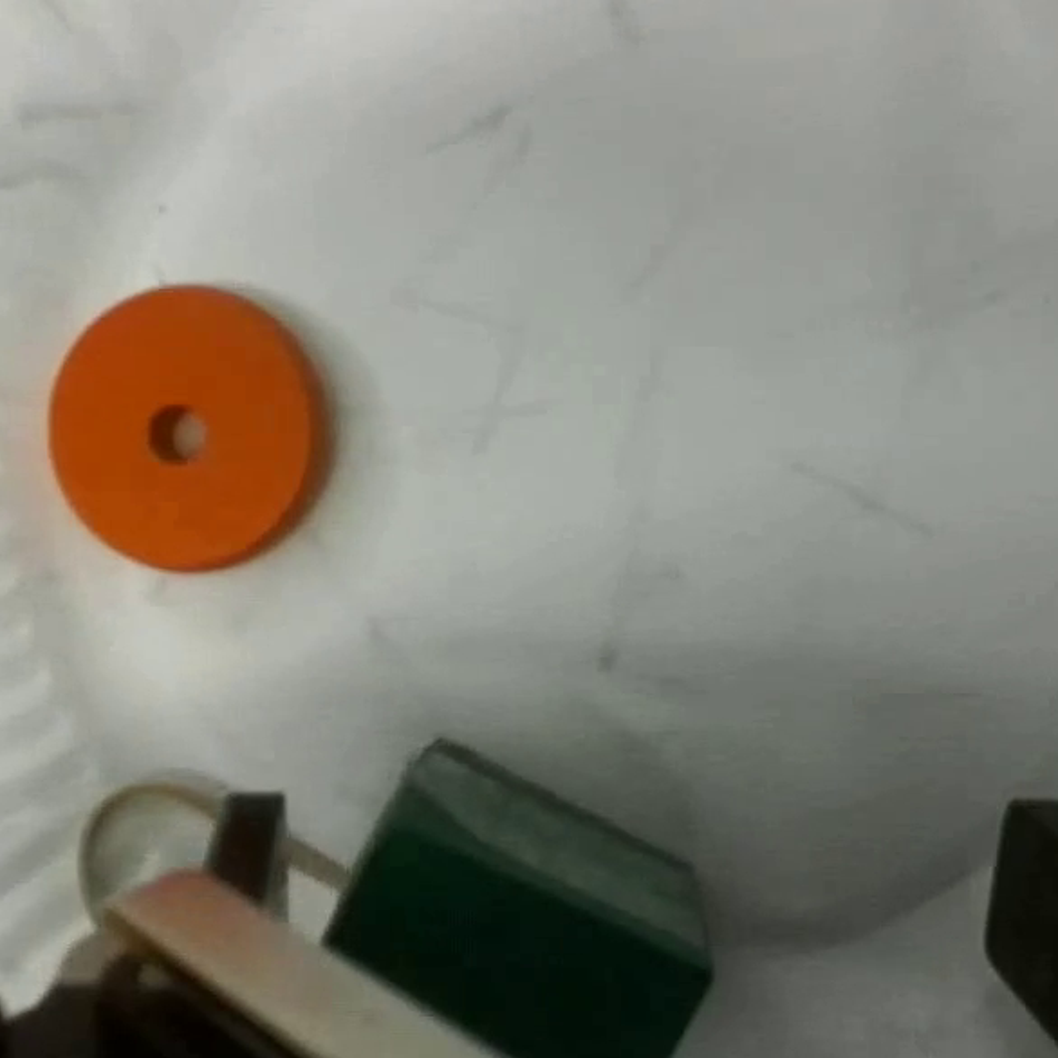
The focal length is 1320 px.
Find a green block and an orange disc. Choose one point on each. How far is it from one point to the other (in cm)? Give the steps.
Green block: pixel (515, 948), depth: about 15.1 cm
Orange disc: pixel (237, 405), depth: about 18.0 cm
Offset across the image: about 7.6 cm
Depth offset = 18.0 - 15.1 = 2.9 cm
Distance = sqrt(offset across the image^2 + depth offset^2) = sqrt(7.6^2 + 2.9^2) = 8.1 cm
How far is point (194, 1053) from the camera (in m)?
0.10
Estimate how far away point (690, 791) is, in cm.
18.3
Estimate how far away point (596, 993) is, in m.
0.15
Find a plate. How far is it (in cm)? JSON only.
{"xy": [858, 361], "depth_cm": 17.2}
